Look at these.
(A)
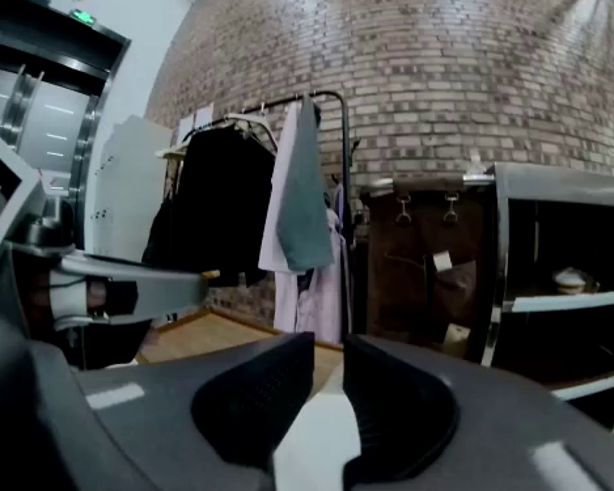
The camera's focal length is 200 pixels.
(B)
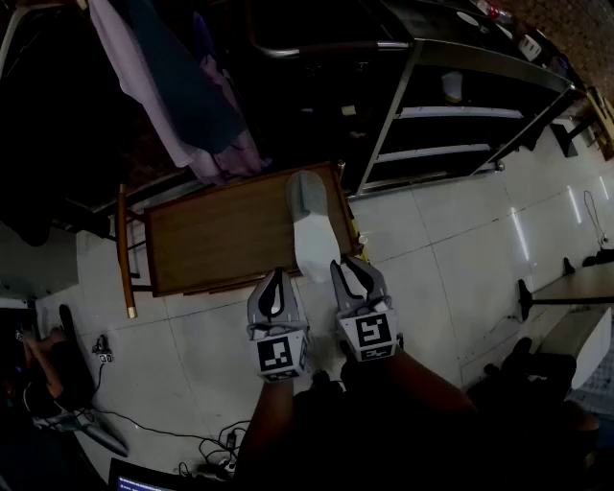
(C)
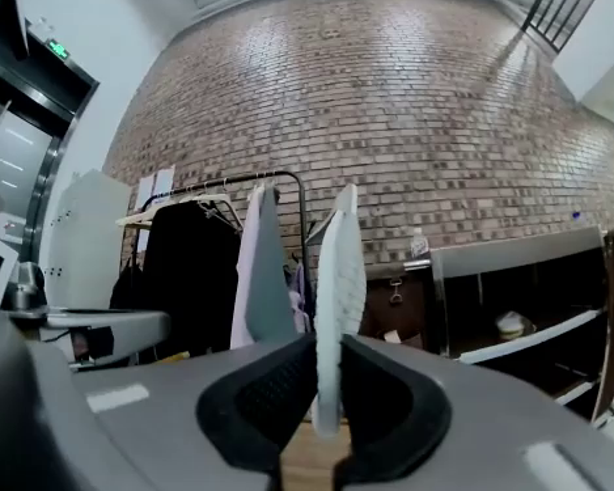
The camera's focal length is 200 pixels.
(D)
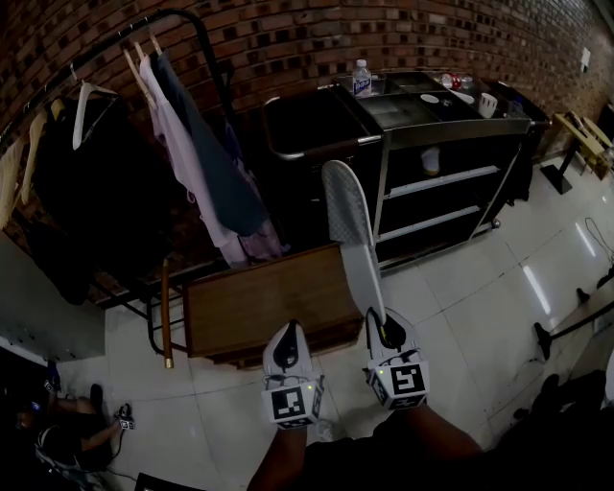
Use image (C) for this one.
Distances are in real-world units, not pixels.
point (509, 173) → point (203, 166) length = 201.5cm
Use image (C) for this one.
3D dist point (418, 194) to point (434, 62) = 129.6cm
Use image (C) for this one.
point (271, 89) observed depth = 126.1cm
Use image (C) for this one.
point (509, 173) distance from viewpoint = 78.9cm
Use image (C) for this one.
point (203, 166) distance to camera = 126.1cm
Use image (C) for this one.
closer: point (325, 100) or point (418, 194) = point (418, 194)
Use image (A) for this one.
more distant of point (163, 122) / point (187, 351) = point (163, 122)
